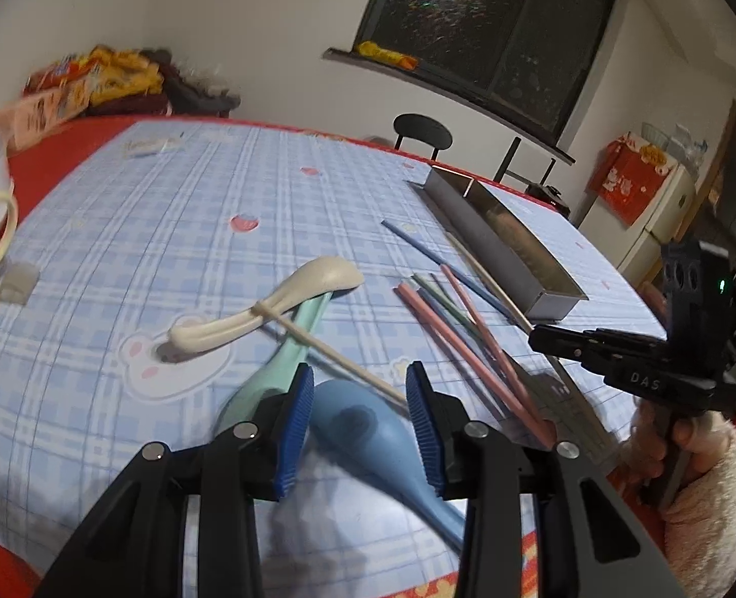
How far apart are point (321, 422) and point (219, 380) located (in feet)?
0.188

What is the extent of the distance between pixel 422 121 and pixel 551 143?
997mm

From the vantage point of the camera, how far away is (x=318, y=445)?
0.139 meters

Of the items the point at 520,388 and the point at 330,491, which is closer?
the point at 330,491

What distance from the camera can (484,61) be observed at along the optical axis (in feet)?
3.785

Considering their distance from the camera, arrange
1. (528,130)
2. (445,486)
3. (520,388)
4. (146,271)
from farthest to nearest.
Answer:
1. (528,130)
2. (520,388)
3. (146,271)
4. (445,486)

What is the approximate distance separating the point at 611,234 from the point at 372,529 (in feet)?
7.063

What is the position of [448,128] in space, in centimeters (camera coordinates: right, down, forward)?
(38.4, -80.2, 128.2)

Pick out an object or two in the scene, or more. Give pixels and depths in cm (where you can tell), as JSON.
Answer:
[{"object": "dark sill", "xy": [447, 89], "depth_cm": 113.8}, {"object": "red cloth", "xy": [627, 183]}, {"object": "dark window", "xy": [488, 36]}, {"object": "white fridge", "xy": [660, 219]}, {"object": "black chair", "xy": [422, 131], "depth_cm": 109.4}, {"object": "table", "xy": [168, 214], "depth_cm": 22.4}]

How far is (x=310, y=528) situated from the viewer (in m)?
0.107

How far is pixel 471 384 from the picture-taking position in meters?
0.199

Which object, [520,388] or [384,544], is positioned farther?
[520,388]

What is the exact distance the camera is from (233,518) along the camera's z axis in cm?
4.7

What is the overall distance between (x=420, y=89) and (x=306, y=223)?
1.224m

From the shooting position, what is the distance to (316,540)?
0.339 feet

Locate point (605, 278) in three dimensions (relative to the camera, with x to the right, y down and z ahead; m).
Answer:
(0.498, -0.041, 0.514)

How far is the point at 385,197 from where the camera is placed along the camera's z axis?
382 mm

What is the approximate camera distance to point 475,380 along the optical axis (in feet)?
0.666
